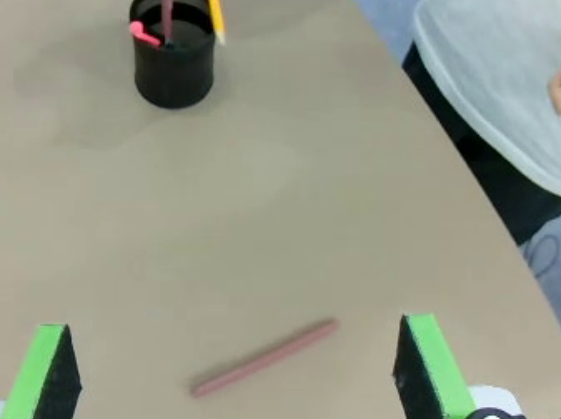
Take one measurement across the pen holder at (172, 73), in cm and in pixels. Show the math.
True span ~ 7.4 cm
Opposite edges: (134, 49), (214, 43)
Span in pixels = sqrt((214 - 134)**2 + (49 - 43)**2) = 80 px
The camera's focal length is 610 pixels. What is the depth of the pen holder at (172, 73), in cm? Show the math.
Distance from the camera = focal length * true span / span in pixels = 610 * 7.4 / 80 = 56.4 cm
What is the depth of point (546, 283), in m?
1.53
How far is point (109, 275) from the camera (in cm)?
52.5
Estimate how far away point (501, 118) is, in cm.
68.9
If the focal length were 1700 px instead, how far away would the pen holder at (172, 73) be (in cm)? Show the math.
Distance from the camera = focal length * true span / span in pixels = 1700 * 7.4 / 80 = 157.2 cm
